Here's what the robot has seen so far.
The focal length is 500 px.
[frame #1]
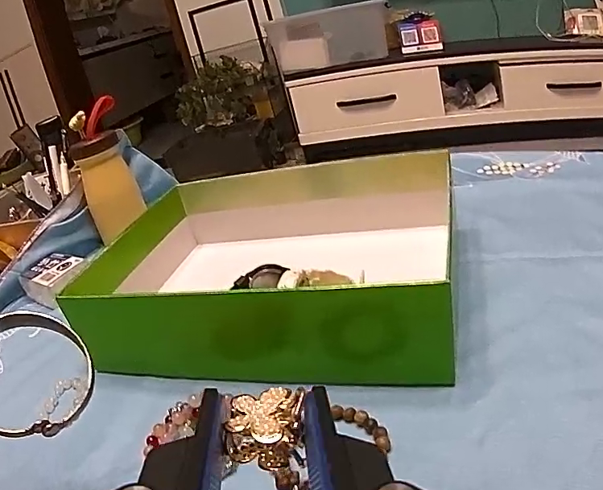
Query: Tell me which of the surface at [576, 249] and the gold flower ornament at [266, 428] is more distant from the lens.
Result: the surface at [576, 249]
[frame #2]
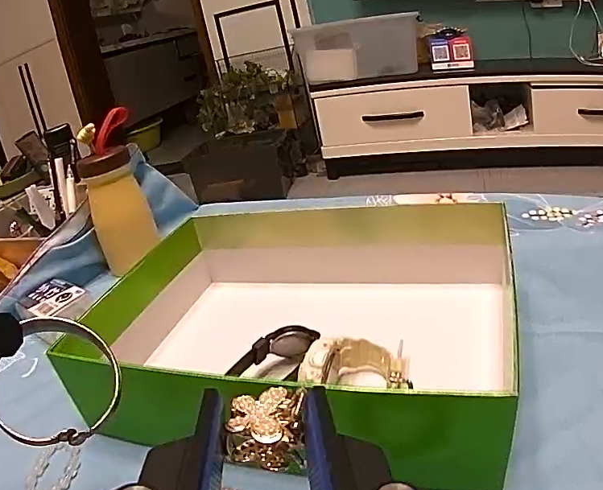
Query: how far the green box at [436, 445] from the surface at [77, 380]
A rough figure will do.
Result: roughly 22 cm
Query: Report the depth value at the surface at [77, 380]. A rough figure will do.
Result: roughly 28 cm
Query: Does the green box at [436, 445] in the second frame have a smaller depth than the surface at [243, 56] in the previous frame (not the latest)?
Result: yes
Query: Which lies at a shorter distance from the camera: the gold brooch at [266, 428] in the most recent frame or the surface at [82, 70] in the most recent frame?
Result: the gold brooch at [266, 428] in the most recent frame
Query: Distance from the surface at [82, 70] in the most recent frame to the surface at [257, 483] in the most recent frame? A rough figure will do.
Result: roughly 283 cm
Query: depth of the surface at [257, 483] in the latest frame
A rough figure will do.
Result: roughly 26 cm
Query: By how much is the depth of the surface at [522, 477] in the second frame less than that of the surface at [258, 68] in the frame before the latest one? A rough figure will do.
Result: 188 cm
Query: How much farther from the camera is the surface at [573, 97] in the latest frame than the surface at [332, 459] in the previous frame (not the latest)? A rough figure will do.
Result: 150 cm
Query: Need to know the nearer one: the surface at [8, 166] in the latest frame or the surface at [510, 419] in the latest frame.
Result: the surface at [510, 419] in the latest frame
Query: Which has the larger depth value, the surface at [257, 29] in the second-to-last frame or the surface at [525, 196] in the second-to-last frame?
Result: the surface at [257, 29] in the second-to-last frame
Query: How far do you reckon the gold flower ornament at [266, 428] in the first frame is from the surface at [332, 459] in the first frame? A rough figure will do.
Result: roughly 3 cm
